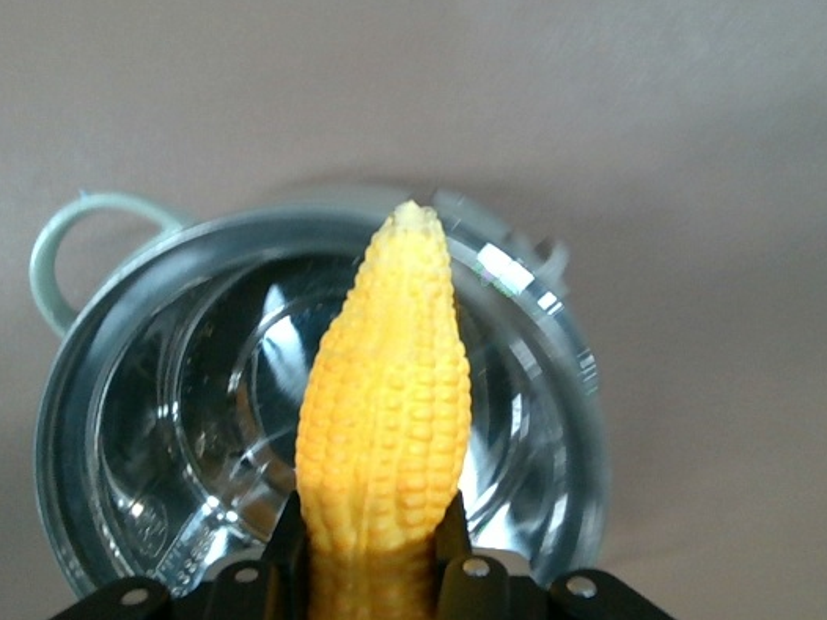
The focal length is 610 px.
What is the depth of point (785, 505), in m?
0.388
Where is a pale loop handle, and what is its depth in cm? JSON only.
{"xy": [58, 312], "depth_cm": 25.0}
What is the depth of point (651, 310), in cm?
36.5
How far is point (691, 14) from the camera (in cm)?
33.0
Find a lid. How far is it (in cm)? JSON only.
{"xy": [181, 372], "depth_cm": 31.8}
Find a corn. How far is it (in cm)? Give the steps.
Pixel: (384, 427)
Edge pixels: (298, 428), (464, 450)
Size in the image = sqrt((464 - 298)^2 + (450 - 428)^2) = 167 px
Real size: about 3.8 cm
Distance = focal length * real size / size in the image = 610 * 3.8 / 167 = 13.9 cm
